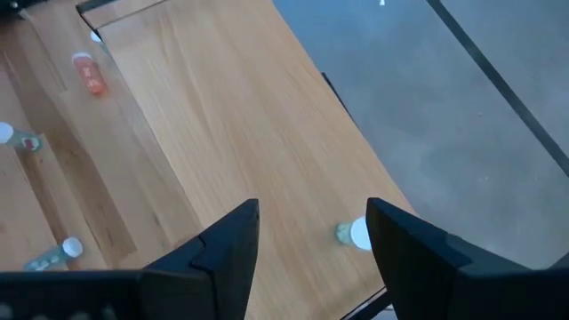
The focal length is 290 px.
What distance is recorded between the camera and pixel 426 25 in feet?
5.280

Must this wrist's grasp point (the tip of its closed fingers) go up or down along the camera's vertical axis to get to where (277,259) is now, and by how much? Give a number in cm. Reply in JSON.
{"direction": "down", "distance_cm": 7.9}

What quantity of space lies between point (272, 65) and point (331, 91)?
75 mm

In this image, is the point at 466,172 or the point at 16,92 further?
the point at 466,172

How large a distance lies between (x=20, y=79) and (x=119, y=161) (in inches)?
8.21

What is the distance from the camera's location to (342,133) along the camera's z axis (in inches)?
12.75

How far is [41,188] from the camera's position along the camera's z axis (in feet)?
1.352

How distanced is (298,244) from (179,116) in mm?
184

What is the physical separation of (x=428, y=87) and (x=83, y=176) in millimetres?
1542

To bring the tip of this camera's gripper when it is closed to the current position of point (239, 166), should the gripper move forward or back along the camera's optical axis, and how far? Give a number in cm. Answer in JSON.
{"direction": "forward", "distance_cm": 19.4}

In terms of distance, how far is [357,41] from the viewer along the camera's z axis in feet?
5.025

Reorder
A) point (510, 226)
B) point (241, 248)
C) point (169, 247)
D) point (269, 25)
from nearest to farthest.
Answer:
1. point (241, 248)
2. point (269, 25)
3. point (169, 247)
4. point (510, 226)

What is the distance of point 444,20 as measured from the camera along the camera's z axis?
1.625 metres

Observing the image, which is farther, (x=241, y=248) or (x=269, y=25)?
(x=269, y=25)

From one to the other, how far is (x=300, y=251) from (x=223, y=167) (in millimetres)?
116

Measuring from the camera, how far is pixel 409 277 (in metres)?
0.076

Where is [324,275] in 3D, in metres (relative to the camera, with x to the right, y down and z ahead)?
(0.033, 0.114, 0.285)

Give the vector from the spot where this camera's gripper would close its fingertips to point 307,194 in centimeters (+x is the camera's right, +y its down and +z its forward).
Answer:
(0.7, 1.7, 19.4)

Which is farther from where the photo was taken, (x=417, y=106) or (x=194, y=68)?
(x=417, y=106)

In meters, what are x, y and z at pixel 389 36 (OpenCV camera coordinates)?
(0.541, -0.671, 1.561)

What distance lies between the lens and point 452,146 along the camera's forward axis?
1.425 m

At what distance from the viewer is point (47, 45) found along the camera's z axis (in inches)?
18.25

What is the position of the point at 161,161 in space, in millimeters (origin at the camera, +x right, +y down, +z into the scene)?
(-198, 2, 439)

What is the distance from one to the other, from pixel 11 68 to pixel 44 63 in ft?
0.156

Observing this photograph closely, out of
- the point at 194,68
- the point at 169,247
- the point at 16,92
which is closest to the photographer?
the point at 194,68

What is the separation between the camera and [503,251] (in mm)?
1323

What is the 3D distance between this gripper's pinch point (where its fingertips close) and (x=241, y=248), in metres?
0.040
